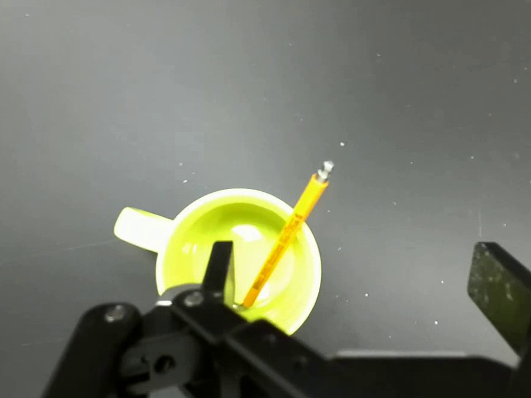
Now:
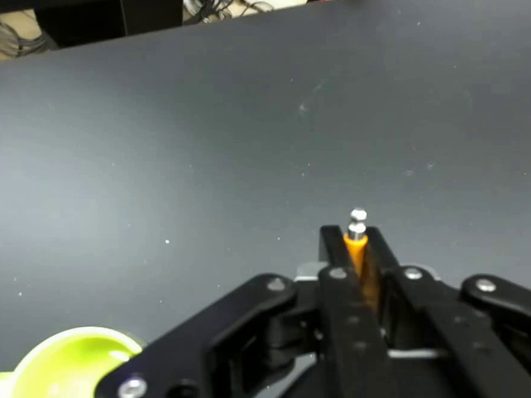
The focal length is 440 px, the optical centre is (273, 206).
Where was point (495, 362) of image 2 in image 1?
on the gripper
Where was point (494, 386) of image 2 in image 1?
on the gripper
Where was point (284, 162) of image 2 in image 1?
[494, 62]
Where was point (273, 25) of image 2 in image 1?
out of view
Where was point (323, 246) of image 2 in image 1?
on the gripper
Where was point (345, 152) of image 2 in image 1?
out of view
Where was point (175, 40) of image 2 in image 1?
out of view
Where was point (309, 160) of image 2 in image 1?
[526, 63]
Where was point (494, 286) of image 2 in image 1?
on the gripper
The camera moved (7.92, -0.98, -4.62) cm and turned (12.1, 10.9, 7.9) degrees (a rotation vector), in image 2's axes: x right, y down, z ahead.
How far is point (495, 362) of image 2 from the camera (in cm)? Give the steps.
In image 1: it moves with the camera, so can't triangulate
Estimated depth ≈ 8.4 cm
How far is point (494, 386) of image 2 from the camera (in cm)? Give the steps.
In image 1: it moves with the camera, so can't triangulate
Estimated depth ≈ 7.6 cm
